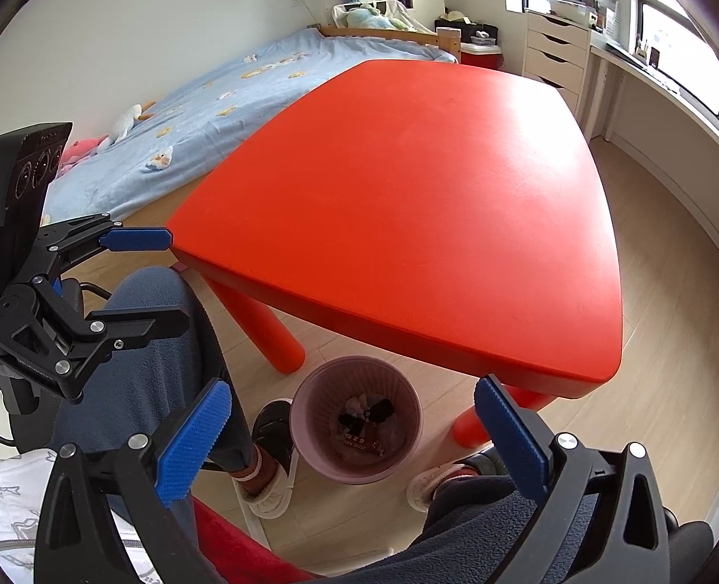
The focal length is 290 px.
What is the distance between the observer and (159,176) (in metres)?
0.574

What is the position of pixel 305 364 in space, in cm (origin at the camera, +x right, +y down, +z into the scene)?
(-13.3, 17.8, 69.9)

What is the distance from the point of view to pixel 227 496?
1.745 feet

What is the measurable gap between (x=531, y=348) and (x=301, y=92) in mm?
801

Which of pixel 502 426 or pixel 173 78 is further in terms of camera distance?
pixel 173 78

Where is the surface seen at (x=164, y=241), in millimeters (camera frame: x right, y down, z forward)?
(-151, -40, 189)

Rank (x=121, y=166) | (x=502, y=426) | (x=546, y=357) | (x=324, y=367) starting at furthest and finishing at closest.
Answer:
1. (x=121, y=166)
2. (x=324, y=367)
3. (x=546, y=357)
4. (x=502, y=426)

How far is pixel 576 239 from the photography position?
225 millimetres

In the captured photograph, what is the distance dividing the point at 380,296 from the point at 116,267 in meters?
0.815

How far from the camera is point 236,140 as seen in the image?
24.97 inches

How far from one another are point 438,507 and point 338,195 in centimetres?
33.8

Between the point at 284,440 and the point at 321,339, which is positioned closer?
the point at 284,440

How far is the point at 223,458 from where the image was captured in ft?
1.152

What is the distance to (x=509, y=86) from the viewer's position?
45.2 cm

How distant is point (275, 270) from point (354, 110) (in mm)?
333

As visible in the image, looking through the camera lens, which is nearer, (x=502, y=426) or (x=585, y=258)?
(x=502, y=426)

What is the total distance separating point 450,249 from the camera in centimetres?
23.6

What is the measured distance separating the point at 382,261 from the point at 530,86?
0.617 m

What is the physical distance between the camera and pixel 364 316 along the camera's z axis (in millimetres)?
214

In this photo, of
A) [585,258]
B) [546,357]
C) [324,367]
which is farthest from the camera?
[324,367]

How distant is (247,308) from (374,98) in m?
0.434

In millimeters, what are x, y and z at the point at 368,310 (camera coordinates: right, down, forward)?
(6, 13, 216)

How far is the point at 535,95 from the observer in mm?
426
